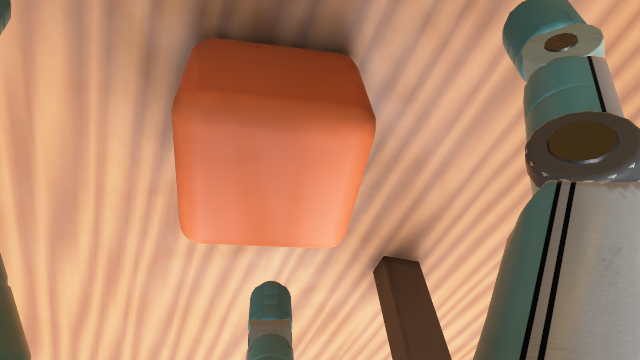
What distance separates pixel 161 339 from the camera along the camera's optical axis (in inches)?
10.65

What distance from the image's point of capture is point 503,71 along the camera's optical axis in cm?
16.5

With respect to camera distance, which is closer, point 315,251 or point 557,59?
point 557,59

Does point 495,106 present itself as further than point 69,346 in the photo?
No

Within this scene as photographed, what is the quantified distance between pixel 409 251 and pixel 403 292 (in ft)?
0.086

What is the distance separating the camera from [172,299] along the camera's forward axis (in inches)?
9.59

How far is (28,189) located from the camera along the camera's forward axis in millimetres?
183

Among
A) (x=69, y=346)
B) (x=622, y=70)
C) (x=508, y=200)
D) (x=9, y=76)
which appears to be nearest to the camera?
(x=9, y=76)

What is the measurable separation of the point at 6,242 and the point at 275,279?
0.135 metres

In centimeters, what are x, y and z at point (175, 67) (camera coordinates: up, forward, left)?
(4.1, 15.2, 5.3)

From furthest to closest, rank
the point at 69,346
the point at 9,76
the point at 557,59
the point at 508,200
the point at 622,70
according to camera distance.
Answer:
the point at 69,346, the point at 508,200, the point at 622,70, the point at 9,76, the point at 557,59

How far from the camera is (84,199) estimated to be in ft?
0.620

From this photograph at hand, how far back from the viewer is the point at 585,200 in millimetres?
63

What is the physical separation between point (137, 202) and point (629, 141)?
0.185 meters

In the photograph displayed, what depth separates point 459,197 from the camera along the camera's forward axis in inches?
8.23

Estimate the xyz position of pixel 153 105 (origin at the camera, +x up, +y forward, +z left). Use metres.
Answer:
(0.029, 0.162, 0.065)

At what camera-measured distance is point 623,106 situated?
18.1cm

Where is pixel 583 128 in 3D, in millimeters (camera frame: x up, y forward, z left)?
(9, 73, -46)

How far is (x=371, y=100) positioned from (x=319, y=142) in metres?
0.058

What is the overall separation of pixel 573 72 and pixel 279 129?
0.070 metres

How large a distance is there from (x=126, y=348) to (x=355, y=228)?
17.9 centimetres

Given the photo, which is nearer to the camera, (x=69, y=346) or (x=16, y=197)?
(x=16, y=197)

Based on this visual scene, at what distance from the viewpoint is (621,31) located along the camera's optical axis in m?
0.158
